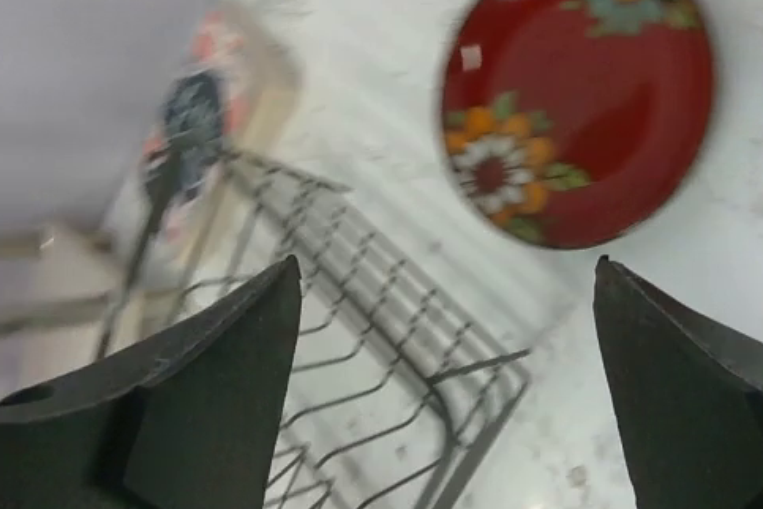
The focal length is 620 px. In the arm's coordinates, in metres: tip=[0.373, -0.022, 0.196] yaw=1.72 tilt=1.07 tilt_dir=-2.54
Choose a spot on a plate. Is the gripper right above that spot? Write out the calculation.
Plate: at (578, 86)
Going straight down, the gripper lands at: (690, 245)
Offset right in the image ~ -0.055 m
Offset up in the image ~ 0.084 m
Image right, in the arm's axes = (cos(yaw), sin(yaw)) = (cos(1.72), sin(1.72)) = (-0.149, 0.989)
Image up, in the arm's axes = (-sin(yaw), cos(yaw)) = (-0.989, -0.149)
Move = offset right * image right + offset up * image up = -0.055 * (-0.149, 0.989) + 0.084 * (-0.989, -0.149) = (-0.075, -0.067) m
Goal = tip + move = (0.373, -0.022) + (-0.075, -0.067) = (0.298, -0.089) m
Length of the move = sqrt((-0.075)**2 + (-0.067)**2) = 0.101 m
Lined up (within 0.02 m)? 0.101 >= 0.02, so no
